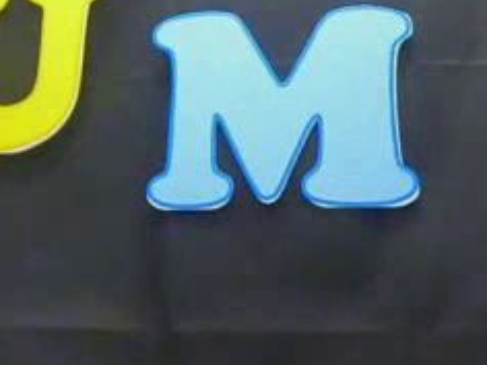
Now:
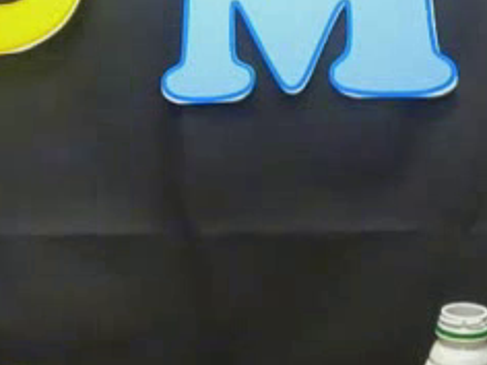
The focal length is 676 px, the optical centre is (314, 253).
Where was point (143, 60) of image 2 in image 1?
[130, 167]
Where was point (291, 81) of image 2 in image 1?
[267, 192]
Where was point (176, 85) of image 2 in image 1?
[160, 193]
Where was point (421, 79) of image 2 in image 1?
[386, 190]
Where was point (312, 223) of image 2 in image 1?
[283, 321]
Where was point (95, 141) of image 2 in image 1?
[84, 242]
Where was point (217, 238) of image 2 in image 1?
[194, 332]
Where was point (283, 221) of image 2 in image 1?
[256, 318]
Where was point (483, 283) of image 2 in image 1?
out of view
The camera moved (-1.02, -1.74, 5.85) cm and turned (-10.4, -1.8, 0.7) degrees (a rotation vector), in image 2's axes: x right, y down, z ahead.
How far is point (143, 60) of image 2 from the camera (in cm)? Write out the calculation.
Same point in image 1: (130, 167)
Lens distortion: too large to triangulate
Depth ≈ 77.8 cm
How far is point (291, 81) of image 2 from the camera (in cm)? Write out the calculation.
Same point in image 1: (267, 192)
Lens distortion: too large to triangulate
Depth ≈ 76.8 cm
